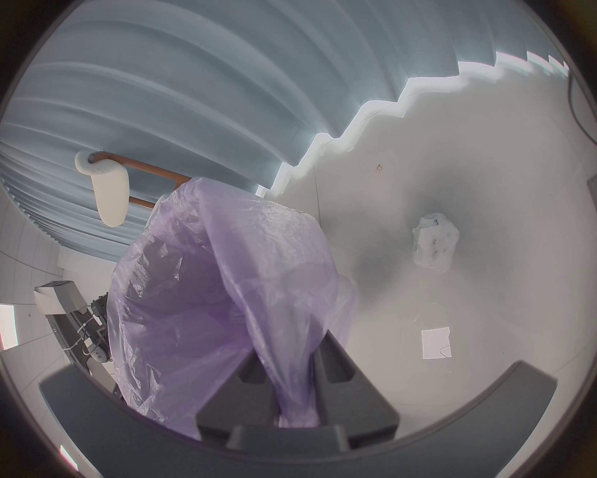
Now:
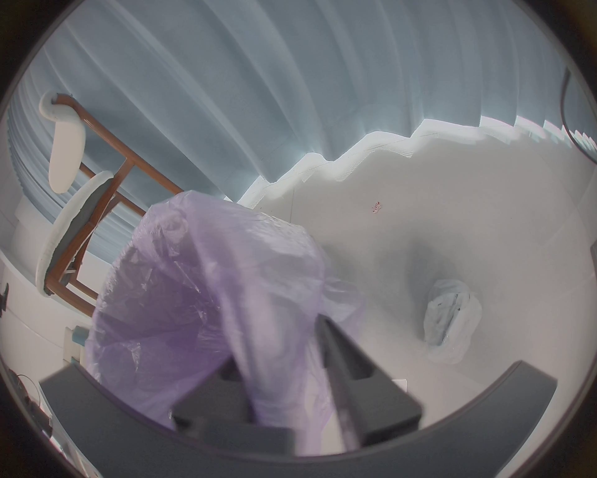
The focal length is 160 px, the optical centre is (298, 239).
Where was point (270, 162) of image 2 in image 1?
[290, 150]
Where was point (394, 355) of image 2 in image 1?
[402, 271]
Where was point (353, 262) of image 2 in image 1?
[366, 213]
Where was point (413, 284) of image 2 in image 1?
[409, 220]
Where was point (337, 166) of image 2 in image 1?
[344, 139]
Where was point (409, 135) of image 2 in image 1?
[396, 100]
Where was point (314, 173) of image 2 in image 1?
[326, 149]
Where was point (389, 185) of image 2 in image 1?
[386, 148]
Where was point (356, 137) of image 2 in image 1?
[353, 111]
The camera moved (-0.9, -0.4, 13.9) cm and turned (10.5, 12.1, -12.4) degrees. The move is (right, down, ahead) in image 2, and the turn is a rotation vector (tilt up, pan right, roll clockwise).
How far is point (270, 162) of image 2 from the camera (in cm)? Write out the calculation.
In image 1: (290, 150)
Lens distortion: too large to triangulate
Estimated depth: about 45.5 cm
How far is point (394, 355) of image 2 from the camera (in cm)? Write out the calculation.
In image 1: (402, 271)
Lens distortion: too large to triangulate
Estimated depth: about 17.7 cm
